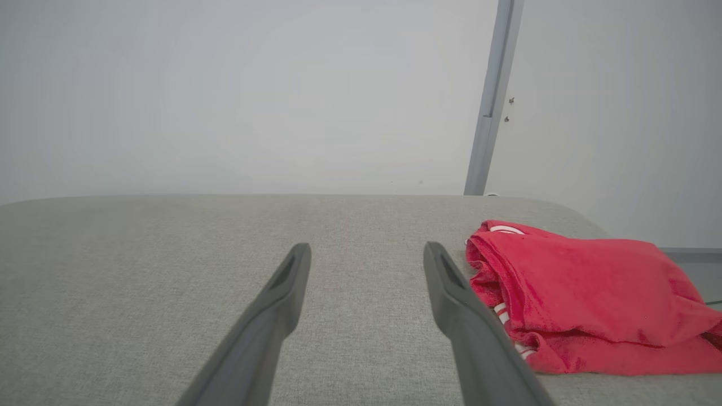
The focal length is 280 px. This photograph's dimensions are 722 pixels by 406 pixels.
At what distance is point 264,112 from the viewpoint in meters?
0.559

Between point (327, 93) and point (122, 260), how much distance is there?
0.423 meters

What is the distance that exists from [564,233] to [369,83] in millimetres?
413

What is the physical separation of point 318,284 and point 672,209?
3.343ft

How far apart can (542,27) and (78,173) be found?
40.99 inches

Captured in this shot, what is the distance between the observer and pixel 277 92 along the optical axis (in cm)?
54.1

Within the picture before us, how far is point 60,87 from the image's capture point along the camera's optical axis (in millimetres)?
511

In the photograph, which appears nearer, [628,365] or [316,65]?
[628,365]

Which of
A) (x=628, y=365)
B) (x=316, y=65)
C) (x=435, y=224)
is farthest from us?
(x=316, y=65)

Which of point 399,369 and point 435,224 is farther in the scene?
point 435,224

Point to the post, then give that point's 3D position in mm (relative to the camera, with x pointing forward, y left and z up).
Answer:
[490,101], at (589, -276, 216)

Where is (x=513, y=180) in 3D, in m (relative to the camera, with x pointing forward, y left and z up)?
(0.684, -0.375, 0.055)

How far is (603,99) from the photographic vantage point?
1.978 feet

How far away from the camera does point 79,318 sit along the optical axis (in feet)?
0.773

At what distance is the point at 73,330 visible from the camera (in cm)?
22.6

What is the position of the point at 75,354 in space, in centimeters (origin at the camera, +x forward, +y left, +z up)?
(20.9, 23.1, -12.3)

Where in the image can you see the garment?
(581, 293)

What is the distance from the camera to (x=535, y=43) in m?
0.553

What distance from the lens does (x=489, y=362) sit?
6.1 cm
